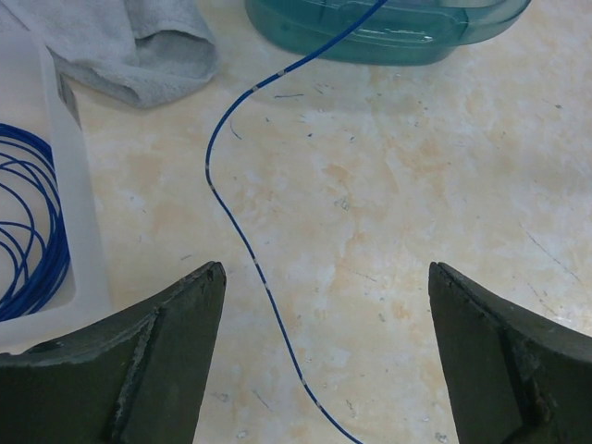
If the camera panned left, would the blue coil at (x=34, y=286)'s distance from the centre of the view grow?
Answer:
no
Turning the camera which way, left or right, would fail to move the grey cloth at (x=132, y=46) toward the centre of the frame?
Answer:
right
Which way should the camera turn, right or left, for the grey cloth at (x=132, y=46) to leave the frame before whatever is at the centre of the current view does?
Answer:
right
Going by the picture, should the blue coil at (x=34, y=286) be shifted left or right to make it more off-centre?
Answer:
left
